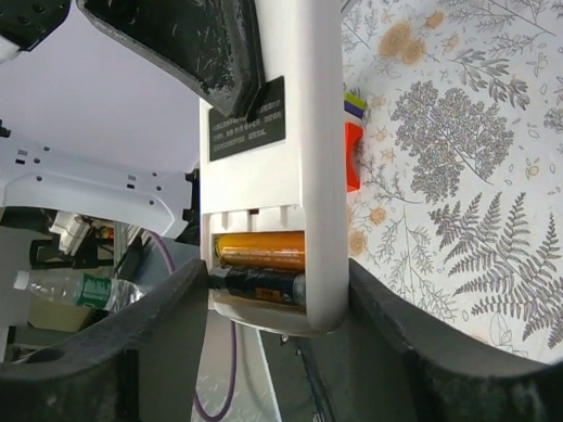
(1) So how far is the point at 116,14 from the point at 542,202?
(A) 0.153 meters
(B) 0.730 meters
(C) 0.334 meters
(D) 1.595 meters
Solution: C
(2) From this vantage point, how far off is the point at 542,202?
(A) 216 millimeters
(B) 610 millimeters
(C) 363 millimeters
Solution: C
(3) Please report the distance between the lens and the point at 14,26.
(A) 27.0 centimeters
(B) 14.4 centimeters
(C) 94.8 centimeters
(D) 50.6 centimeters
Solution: A
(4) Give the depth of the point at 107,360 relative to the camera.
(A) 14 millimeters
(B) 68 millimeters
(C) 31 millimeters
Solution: B
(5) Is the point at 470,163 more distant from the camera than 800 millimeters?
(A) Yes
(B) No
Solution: B
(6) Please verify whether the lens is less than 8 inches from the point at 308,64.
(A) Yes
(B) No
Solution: A
